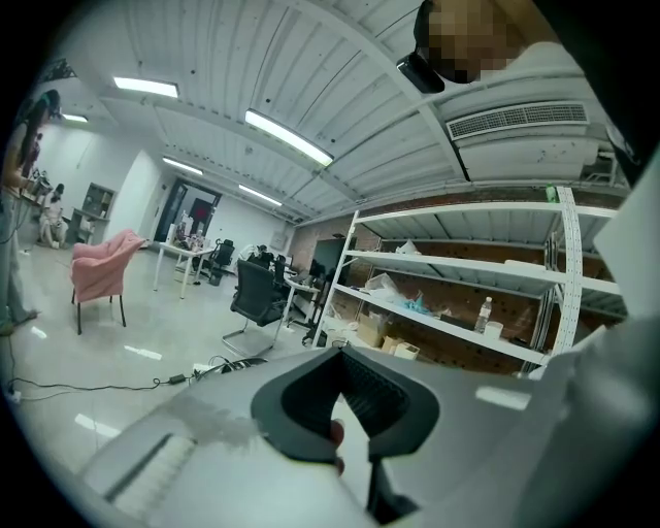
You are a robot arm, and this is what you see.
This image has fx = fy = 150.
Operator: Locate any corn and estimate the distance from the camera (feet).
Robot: I don't see the corn anywhere in the frame.
Operator: Camera distance of the black office chair near (258, 295)? Round it.
Robot: roughly 5ft
Operator: Please tell me the depth of the surface at (380, 318) as seen from the camera. Round it.
Robot: roughly 4ft
